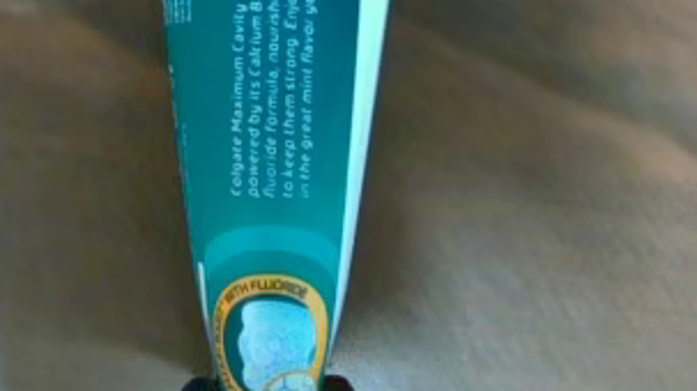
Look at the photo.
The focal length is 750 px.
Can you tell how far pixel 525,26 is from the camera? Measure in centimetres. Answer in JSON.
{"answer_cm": 10.4}
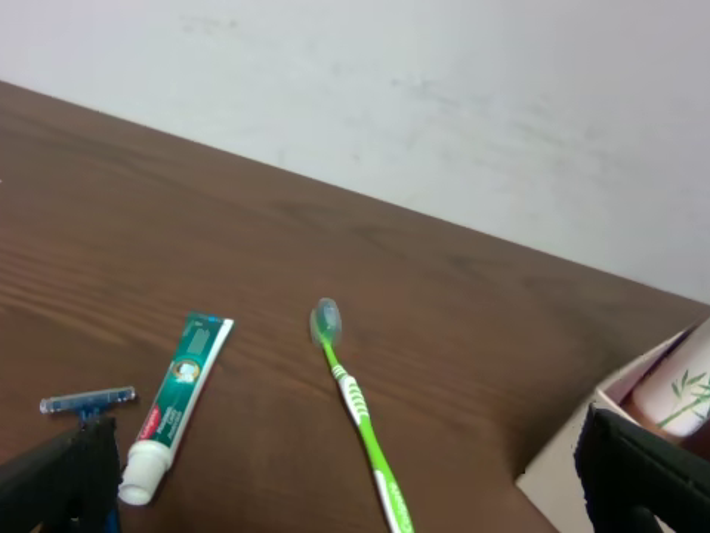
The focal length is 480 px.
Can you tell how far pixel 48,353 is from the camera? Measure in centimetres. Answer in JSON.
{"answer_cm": 28.0}
